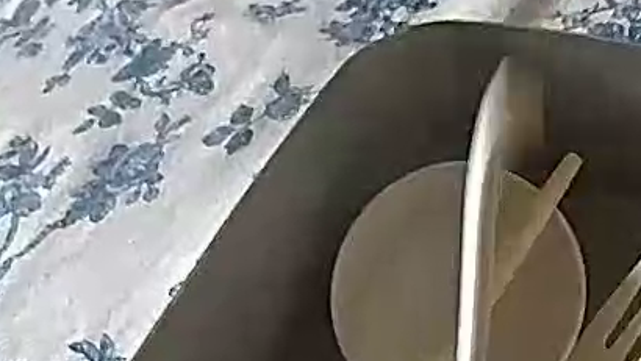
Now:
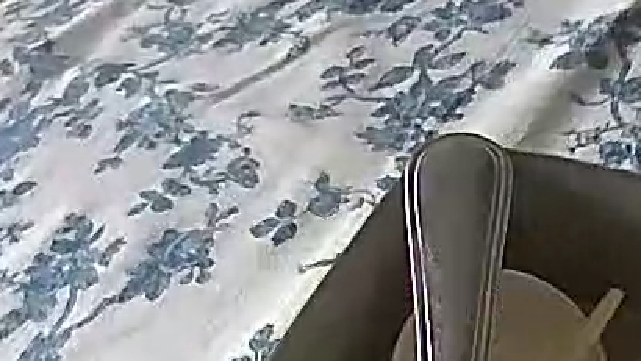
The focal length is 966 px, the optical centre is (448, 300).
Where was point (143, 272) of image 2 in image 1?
[88, 193]
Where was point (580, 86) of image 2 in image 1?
out of view
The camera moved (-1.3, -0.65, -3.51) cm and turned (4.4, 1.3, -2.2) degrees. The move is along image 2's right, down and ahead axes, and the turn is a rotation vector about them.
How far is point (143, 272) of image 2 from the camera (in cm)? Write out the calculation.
Same point in image 1: (88, 193)
Lens distortion: too large to triangulate
Estimated depth ≈ 31.8 cm
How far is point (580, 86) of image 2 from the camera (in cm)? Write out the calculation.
Same point in image 1: out of view, so can't triangulate
Estimated depth ≈ 35.3 cm
